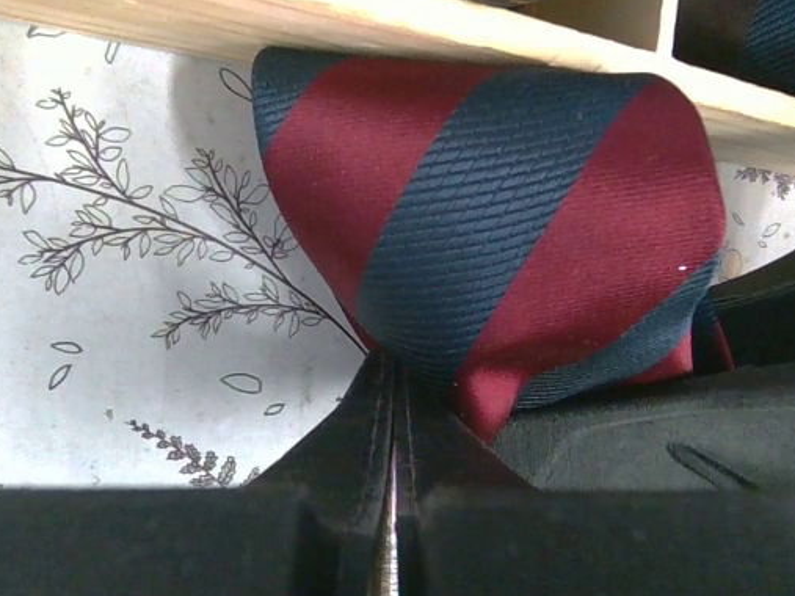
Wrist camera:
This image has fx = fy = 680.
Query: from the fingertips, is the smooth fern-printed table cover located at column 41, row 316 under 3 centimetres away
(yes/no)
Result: no
